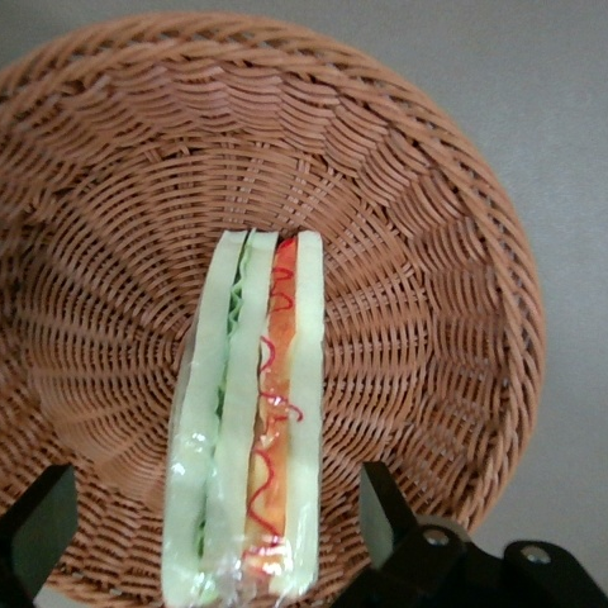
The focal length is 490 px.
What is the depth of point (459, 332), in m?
0.230
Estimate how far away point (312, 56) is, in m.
0.177
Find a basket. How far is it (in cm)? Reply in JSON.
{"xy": [62, 214], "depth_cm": 24.0}
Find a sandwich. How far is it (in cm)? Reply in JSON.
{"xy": [242, 488], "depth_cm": 16.4}
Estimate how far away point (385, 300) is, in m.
0.242
